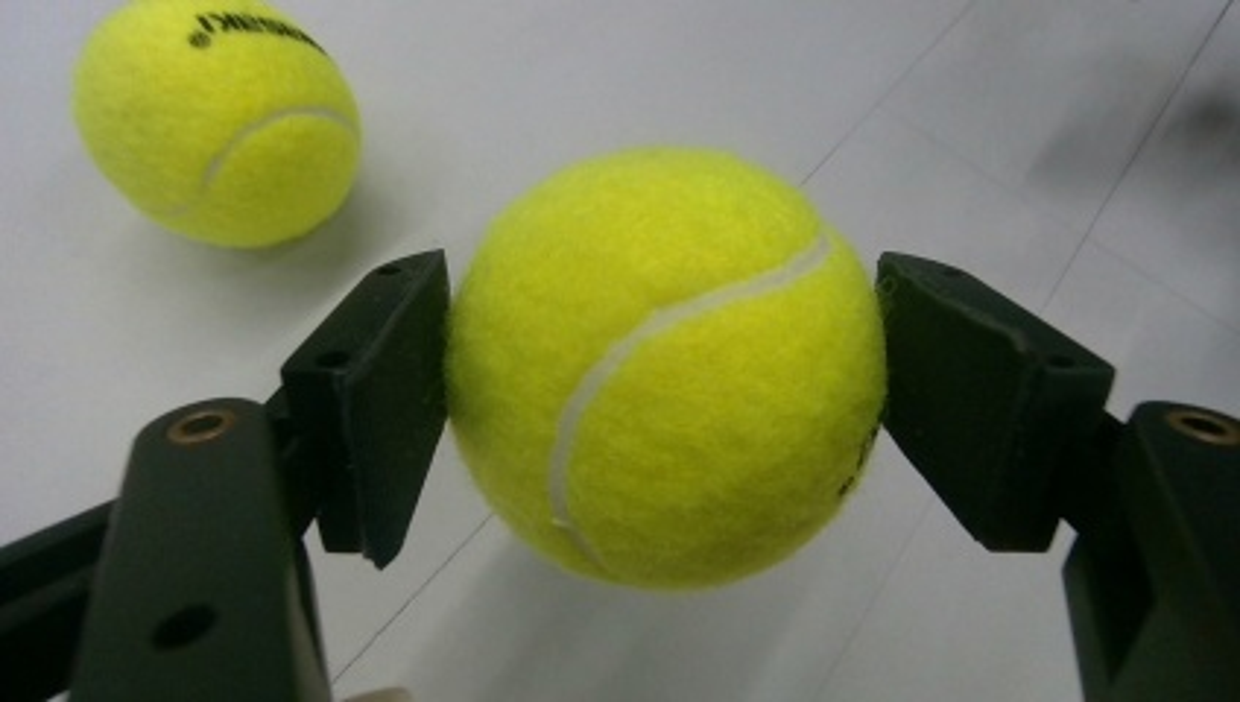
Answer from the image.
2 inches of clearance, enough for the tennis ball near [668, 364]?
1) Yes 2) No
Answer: 2
